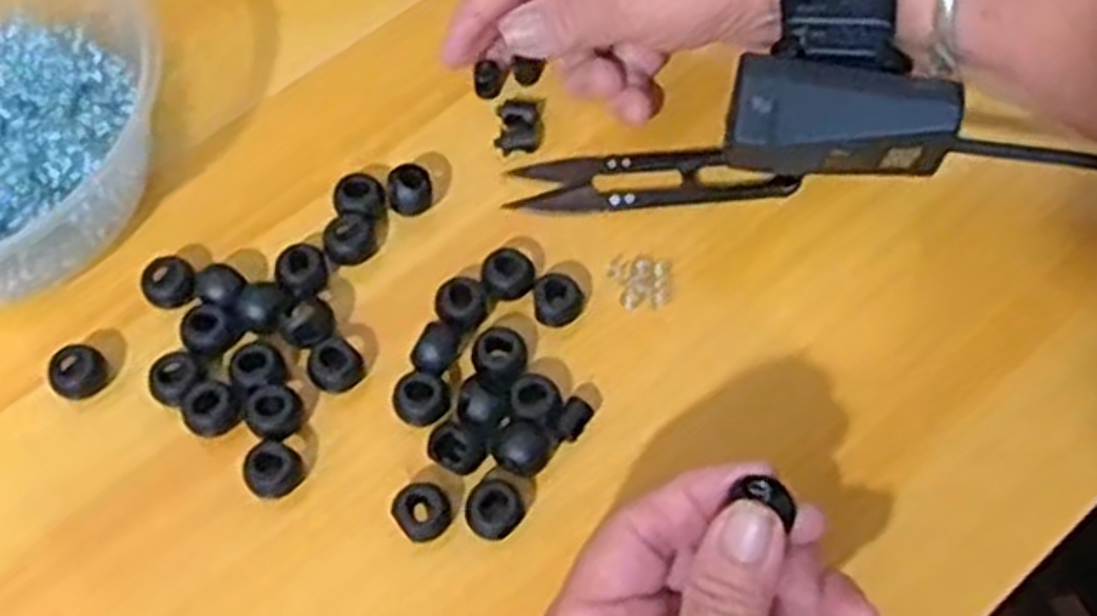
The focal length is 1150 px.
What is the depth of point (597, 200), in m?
0.392
